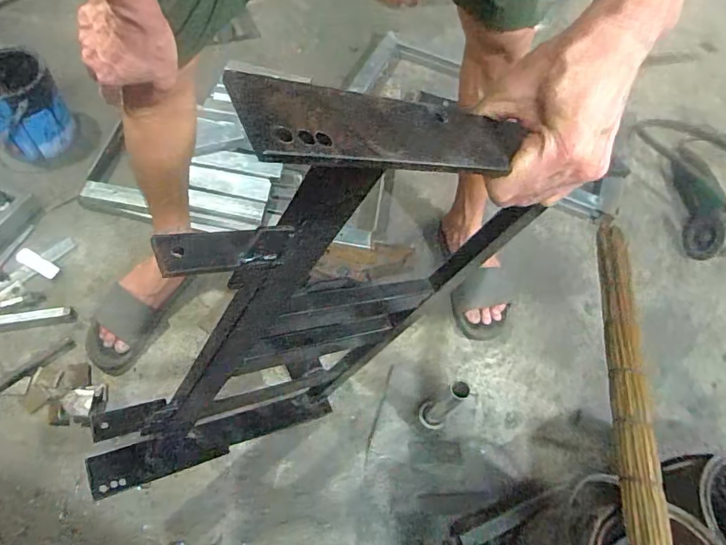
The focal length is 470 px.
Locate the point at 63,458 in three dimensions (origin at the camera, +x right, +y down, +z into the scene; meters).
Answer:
(-0.465, 0.289, 0.682)

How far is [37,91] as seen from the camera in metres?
0.858

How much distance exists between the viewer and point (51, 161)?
96.1 centimetres

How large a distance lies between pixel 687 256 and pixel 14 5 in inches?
71.14

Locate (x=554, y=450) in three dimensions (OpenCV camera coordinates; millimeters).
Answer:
(300, 284, 794)

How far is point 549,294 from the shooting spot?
98.7 centimetres

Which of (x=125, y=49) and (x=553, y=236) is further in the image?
(x=553, y=236)

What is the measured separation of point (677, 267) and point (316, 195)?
3.316ft

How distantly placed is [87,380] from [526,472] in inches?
28.53

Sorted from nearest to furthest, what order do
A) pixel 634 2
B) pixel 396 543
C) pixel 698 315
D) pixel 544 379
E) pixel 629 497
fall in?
pixel 634 2 < pixel 629 497 < pixel 396 543 < pixel 544 379 < pixel 698 315

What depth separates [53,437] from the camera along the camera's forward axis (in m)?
0.695

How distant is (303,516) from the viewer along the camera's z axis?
0.699 m

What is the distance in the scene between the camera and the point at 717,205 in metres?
1.081

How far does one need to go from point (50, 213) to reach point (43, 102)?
0.224 m

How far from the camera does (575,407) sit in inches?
32.95

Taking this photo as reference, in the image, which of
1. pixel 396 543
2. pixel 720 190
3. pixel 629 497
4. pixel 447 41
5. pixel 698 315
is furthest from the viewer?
pixel 447 41

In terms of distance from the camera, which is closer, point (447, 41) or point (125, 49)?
point (125, 49)

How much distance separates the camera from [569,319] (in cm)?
94.7

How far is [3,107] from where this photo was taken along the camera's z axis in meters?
0.823

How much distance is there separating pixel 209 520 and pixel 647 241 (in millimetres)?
1015

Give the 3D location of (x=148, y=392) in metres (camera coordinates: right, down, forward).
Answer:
(-0.355, 0.198, 0.739)

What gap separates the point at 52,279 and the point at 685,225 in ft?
4.270

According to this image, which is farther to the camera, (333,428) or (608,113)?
(333,428)
